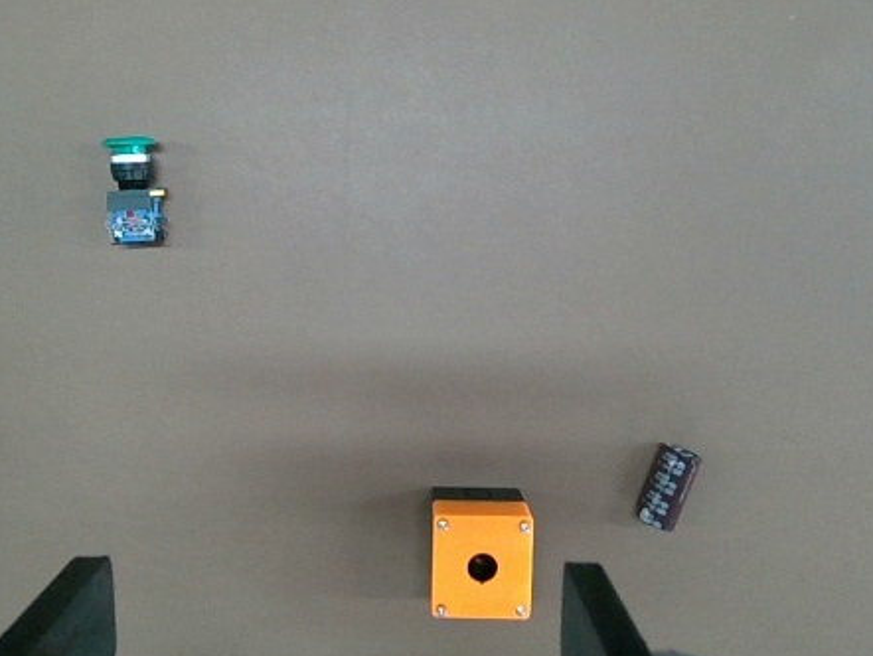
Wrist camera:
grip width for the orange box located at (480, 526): 7.1 cm
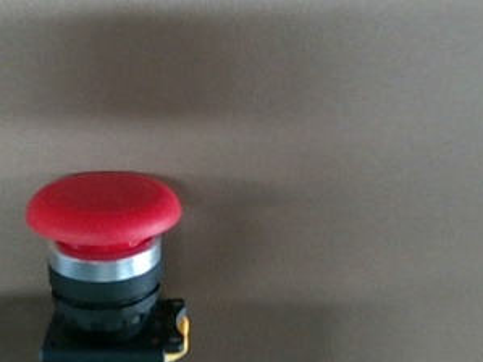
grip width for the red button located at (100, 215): 3.8 cm
